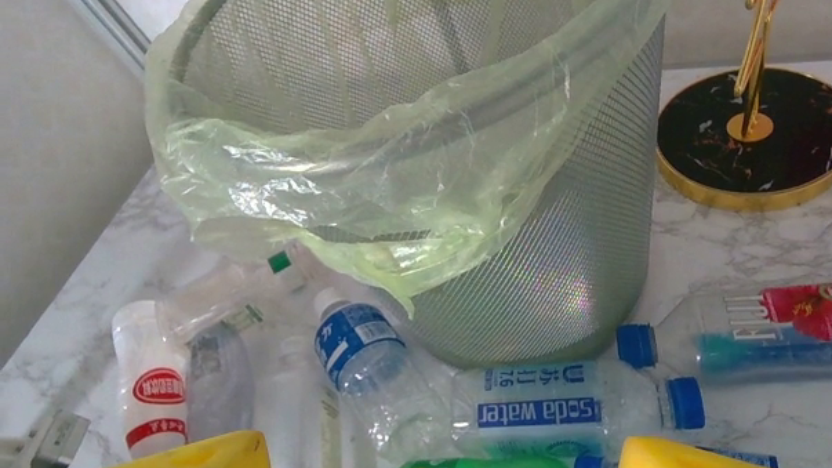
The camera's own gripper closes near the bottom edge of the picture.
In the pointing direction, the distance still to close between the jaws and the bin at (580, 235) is 18.6 cm.
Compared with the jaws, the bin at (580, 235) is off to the right.
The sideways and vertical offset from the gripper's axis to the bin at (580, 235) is 6.8 cm right and 3.5 cm down.
